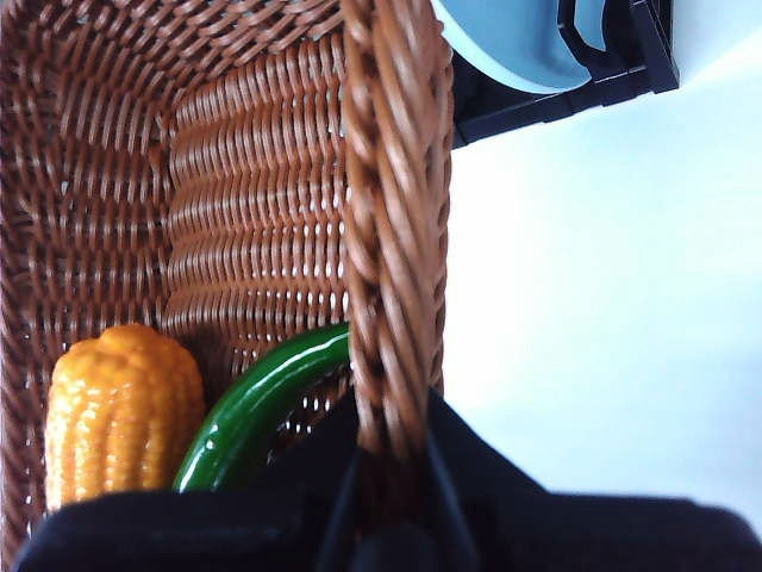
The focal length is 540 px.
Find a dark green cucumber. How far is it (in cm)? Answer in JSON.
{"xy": [256, 406], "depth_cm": 14.9}
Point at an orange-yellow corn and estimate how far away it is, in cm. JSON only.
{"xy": [120, 411], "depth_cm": 17.3}
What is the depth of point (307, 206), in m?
0.185
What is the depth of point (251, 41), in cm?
19.7
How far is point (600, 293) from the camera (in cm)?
35.5
